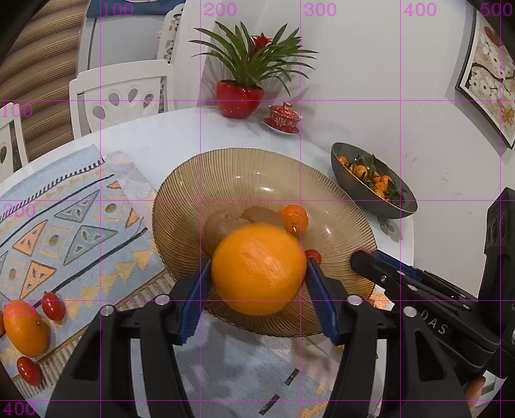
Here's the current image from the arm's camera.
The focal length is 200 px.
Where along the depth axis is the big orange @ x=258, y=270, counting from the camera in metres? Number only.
0.095
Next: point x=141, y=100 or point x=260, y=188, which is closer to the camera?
point x=260, y=188
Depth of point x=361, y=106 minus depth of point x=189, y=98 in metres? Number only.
-0.134
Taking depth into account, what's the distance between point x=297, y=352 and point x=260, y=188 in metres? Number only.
0.240
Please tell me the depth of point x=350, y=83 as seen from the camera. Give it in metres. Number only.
0.452
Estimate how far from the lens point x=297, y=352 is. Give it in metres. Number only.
0.165
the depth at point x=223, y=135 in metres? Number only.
0.483
